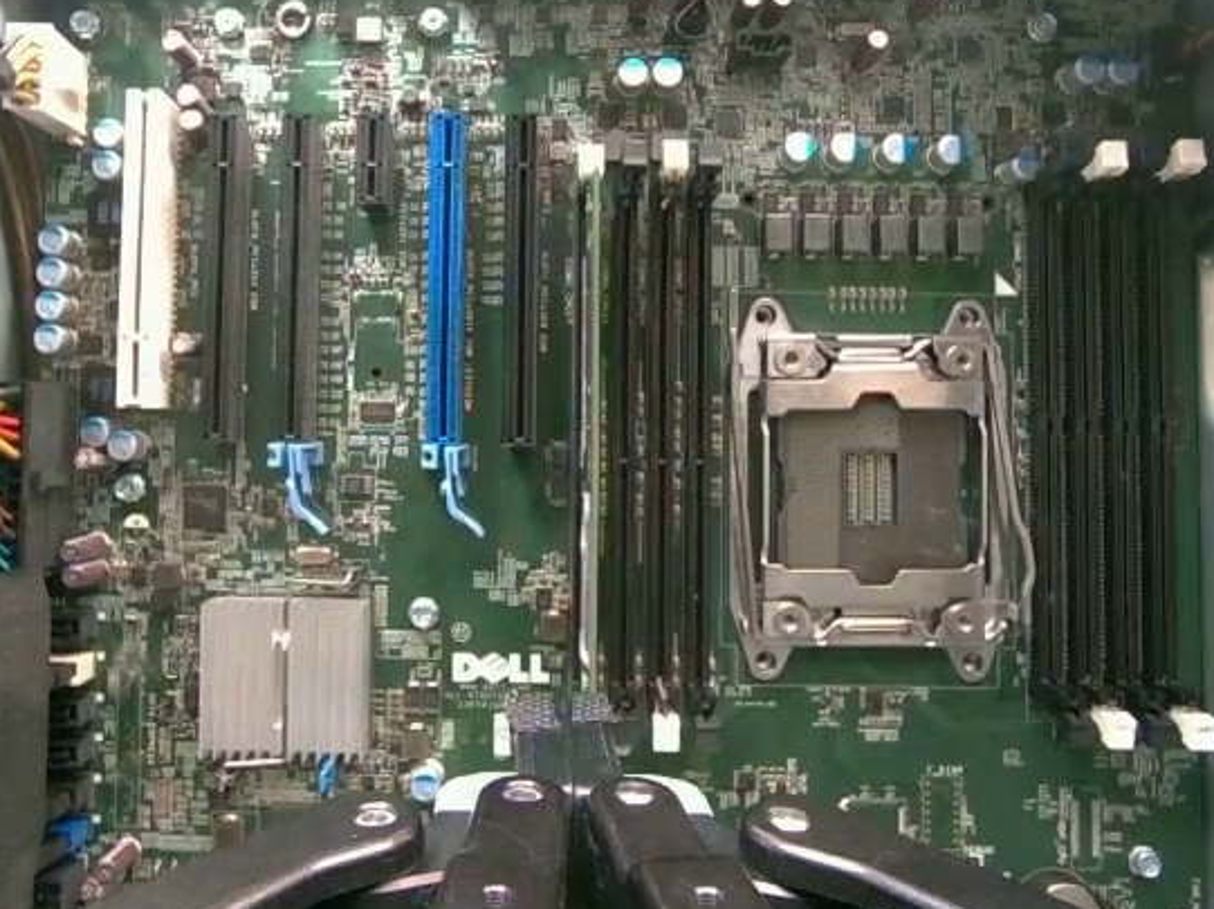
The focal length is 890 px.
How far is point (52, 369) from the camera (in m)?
0.250
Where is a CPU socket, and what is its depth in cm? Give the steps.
Pixel: (860, 454)
Endpoints: (872, 335), (872, 647)
Apparent size = 647 − 335 = 312 px
Actual size ≈ 8.5 cm
Depth = focal length × actual size ÷ apparent size = 890 × 8.5 ÷ 312 = 24.2 cm
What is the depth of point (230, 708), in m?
0.235
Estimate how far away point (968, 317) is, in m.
0.247
